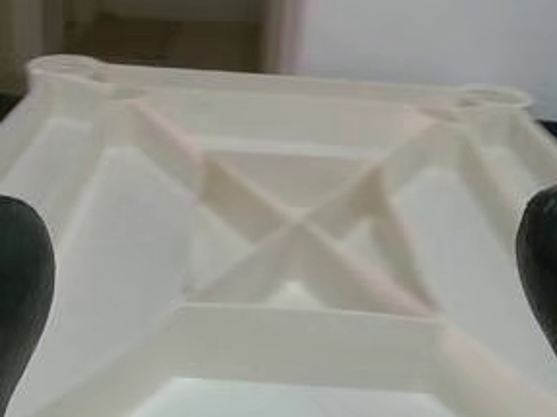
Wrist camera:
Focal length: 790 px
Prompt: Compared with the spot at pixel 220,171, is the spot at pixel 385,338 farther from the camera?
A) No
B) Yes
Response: A

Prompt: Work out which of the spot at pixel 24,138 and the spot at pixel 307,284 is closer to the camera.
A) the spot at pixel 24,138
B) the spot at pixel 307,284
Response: B

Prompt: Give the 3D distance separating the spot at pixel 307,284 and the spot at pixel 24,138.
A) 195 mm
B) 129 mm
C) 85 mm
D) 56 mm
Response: A

